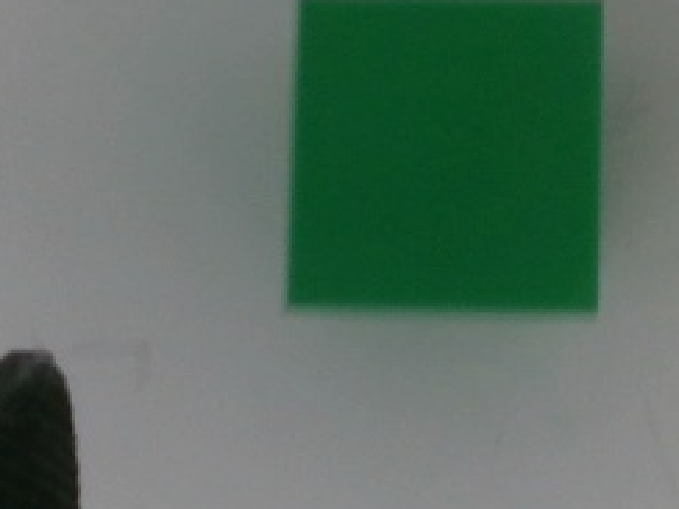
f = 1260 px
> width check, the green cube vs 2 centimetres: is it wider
Yes.
